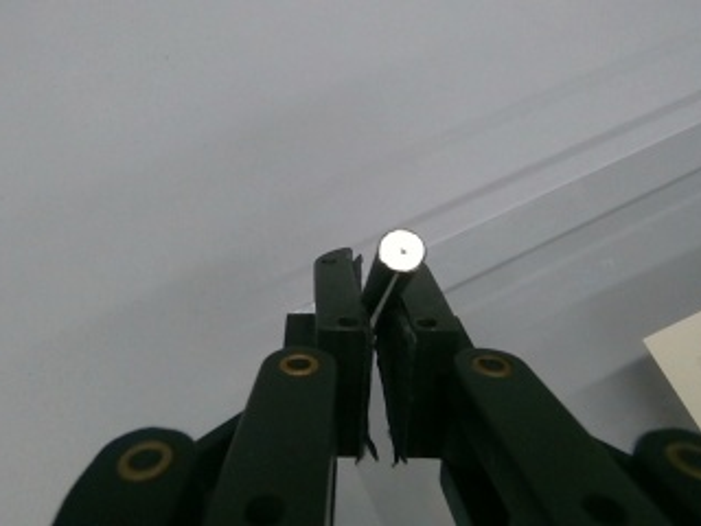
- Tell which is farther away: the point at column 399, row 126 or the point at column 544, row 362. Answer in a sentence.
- Of the point at column 399, row 126 and the point at column 544, row 362, the one farther from the camera is the point at column 399, row 126.
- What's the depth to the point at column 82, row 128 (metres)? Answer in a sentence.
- The image puts the point at column 82, row 128 at a depth of 0.189 metres.
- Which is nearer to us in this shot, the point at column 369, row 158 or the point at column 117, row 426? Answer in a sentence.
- Between the point at column 369, row 158 and the point at column 117, row 426, the one more in the foreground is the point at column 117, row 426.
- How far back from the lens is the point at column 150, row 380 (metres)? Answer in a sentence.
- Relative to the camera, the point at column 150, row 380 sits at a depth of 0.146 metres.
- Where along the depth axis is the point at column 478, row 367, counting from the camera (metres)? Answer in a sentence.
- The camera sees the point at column 478, row 367 at a depth of 0.075 metres.
